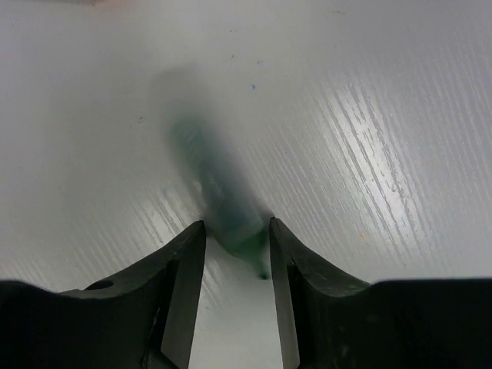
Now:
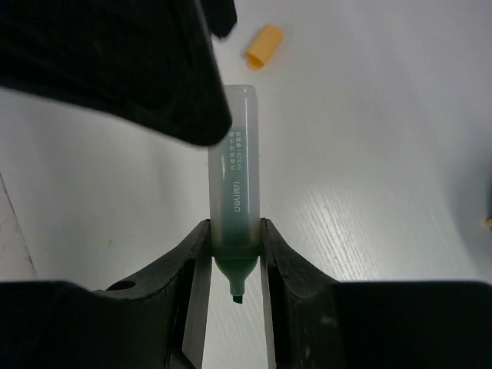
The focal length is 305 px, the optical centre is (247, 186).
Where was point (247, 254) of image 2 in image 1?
moved
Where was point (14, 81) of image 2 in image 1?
moved
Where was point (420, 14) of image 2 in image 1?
out of view
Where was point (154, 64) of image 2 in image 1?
moved
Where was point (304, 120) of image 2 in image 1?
out of view
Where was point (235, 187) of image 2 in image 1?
moved
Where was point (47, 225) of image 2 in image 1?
out of view
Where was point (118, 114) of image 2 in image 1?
moved
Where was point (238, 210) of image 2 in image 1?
moved
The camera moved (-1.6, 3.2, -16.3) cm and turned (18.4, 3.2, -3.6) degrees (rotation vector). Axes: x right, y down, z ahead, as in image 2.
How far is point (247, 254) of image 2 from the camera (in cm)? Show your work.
In image 1: it moved, so can't triangulate
Depth by eye ~ 13.8 cm
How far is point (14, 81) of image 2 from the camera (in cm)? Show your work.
In image 1: it moved, so can't triangulate
Depth by eye ~ 6.1 cm
